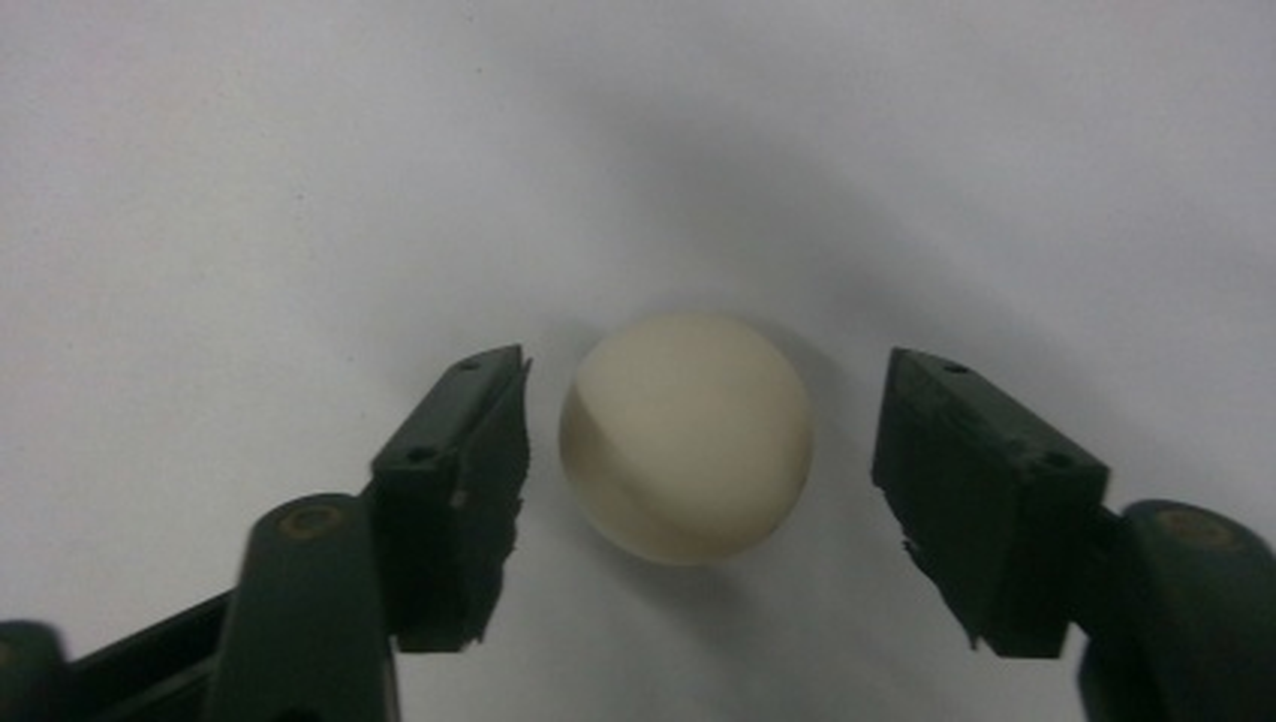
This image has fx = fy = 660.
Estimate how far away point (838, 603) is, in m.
0.124
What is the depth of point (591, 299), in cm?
12.5
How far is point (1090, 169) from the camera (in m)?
0.129
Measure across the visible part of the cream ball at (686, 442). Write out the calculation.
Actual span: about 3.7 cm
Edge pixels: (686, 314), (686, 564)
Span in the image = 564 - 314 = 250 px
